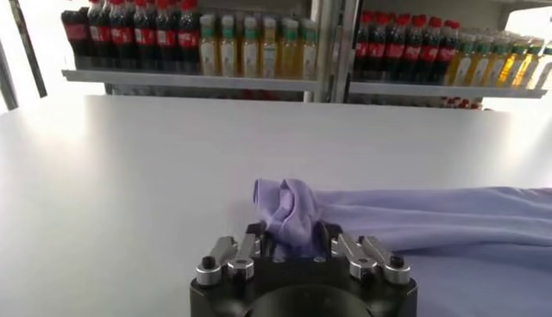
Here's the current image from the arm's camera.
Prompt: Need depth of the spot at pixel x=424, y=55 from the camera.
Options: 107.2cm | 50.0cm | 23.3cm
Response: 107.2cm

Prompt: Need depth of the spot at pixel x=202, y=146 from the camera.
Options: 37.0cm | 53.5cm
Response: 37.0cm

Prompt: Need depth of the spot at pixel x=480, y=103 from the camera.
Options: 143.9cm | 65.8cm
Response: 143.9cm

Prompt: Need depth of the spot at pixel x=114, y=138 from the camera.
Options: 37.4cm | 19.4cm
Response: 37.4cm

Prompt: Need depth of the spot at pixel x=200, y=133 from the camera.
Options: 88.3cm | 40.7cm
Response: 40.7cm

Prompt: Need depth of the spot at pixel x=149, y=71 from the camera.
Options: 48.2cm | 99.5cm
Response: 99.5cm

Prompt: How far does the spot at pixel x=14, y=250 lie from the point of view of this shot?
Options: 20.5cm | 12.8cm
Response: 20.5cm

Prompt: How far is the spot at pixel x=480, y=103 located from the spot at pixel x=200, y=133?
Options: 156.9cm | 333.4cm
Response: 156.9cm

